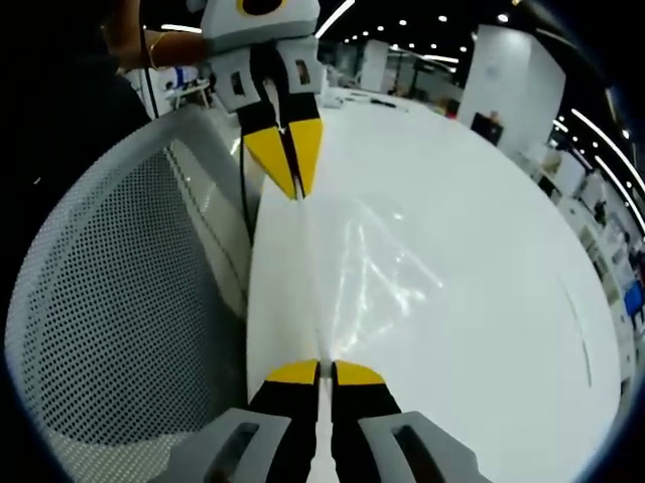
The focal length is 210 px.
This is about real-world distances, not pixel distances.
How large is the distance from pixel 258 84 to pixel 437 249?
0.259 m

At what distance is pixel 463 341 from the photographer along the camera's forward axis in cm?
17.0

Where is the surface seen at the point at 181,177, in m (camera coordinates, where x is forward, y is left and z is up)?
(0.178, 0.149, 0.085)

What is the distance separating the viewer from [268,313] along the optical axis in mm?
179

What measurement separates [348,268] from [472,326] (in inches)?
6.02

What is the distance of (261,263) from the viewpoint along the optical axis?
21.1cm

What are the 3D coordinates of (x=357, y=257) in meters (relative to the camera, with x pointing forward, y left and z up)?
(0.226, -0.036, 0.000)

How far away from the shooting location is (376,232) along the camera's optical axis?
251 millimetres

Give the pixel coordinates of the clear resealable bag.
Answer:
(348, 267)

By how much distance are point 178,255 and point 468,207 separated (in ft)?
1.434

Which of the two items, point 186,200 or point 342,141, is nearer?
point 186,200

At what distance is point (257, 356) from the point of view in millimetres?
154

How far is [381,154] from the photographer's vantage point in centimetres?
40.3

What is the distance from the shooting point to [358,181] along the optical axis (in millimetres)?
321

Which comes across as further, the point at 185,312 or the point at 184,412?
the point at 185,312

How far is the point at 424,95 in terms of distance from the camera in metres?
3.413

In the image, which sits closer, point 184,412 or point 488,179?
point 184,412

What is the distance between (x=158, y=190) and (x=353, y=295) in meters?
0.213
